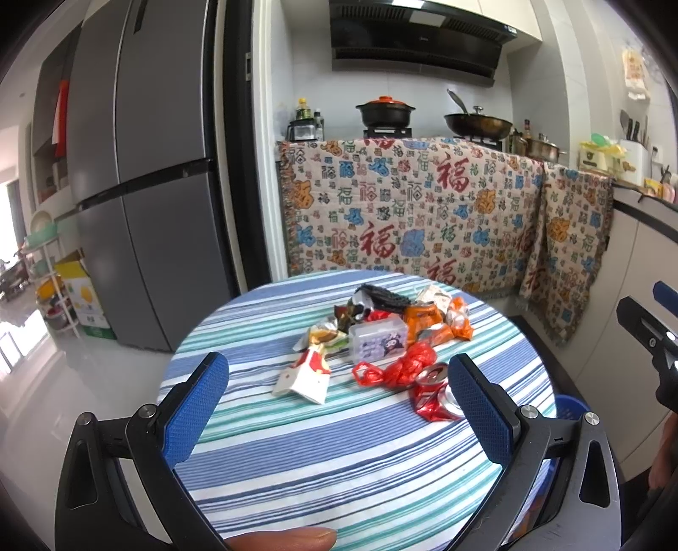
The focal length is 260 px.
| farthest of the point at (411, 84) and the point at (373, 212) | the point at (411, 84) |
| the point at (253, 85) camera range | 55 cm |
| est. distance the point at (272, 73) to the point at (238, 231) | 51 cm |
| Euclidean distance the point at (330, 200) to the point at (373, 212) | 14 cm |
